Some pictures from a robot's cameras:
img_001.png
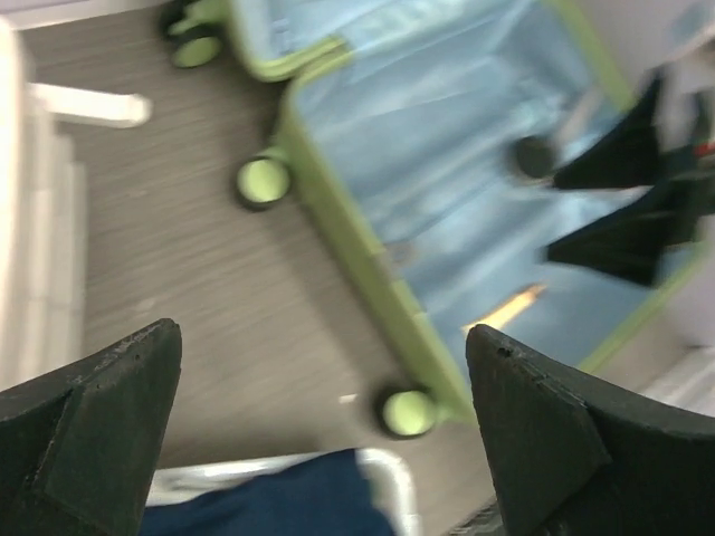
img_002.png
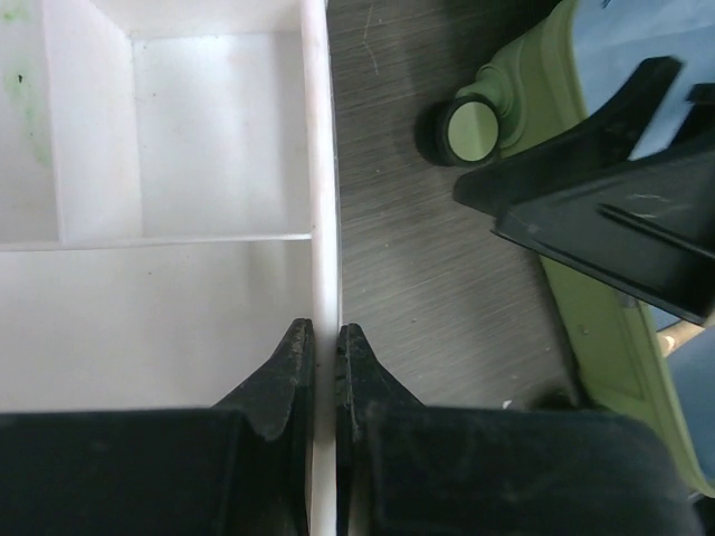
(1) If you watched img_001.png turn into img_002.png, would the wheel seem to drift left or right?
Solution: right
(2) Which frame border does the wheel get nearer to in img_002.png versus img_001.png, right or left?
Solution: right
